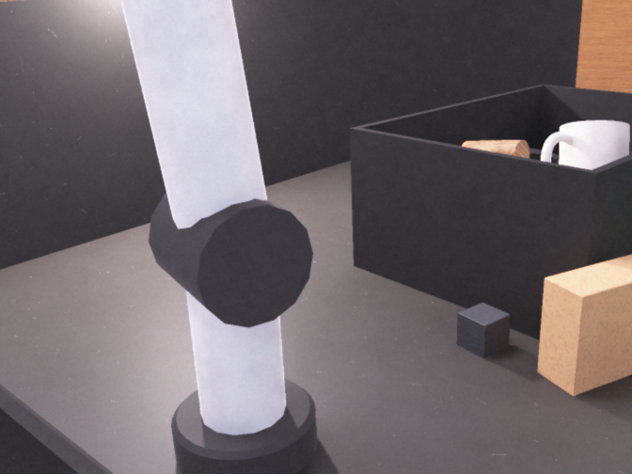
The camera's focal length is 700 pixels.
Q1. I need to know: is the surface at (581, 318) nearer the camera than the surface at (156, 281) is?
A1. yes

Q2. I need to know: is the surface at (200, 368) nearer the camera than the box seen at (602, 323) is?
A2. yes

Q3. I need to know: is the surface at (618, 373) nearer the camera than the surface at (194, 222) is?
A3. no

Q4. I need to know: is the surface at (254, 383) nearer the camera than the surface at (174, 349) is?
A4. yes

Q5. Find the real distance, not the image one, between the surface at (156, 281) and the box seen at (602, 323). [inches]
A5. Close to 19.9 in.

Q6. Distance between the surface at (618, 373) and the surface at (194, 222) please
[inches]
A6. Just about 15.3 in.

